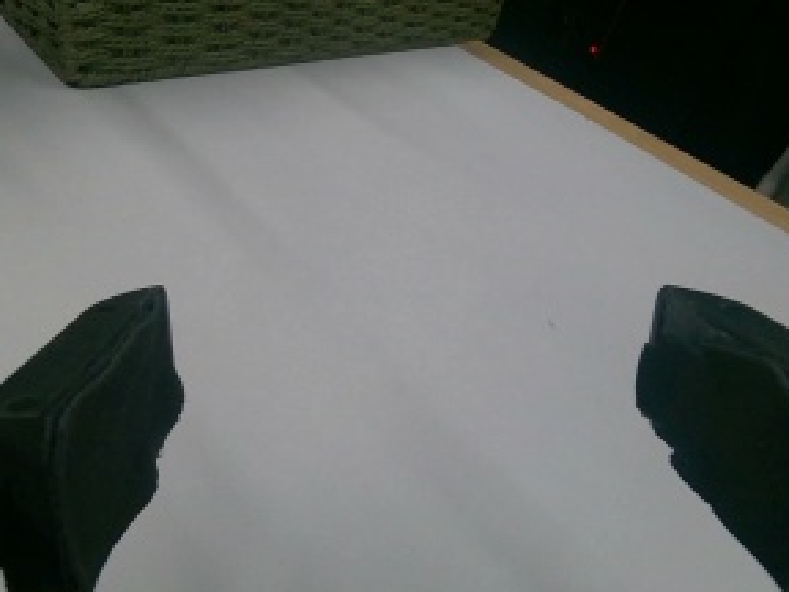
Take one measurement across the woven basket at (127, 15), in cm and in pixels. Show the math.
Physical span ≈ 36.0 cm
Edge pixels: (6, 19), (494, 19)
Span in the image = 494 - 6 = 488 px
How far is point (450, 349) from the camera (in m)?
0.23
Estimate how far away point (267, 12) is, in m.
0.36
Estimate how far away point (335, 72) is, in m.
0.41
